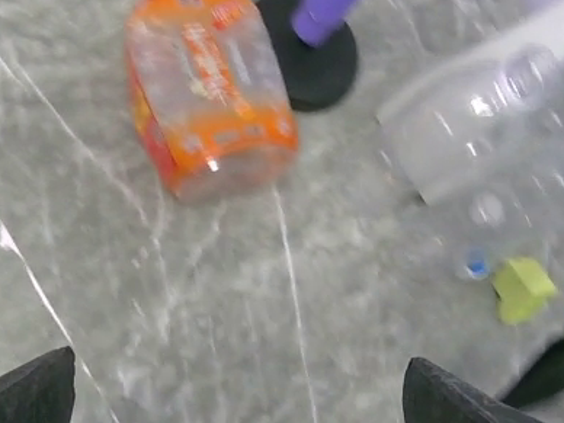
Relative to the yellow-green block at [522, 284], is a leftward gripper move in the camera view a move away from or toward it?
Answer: away from
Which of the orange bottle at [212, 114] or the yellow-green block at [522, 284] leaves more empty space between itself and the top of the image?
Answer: the yellow-green block
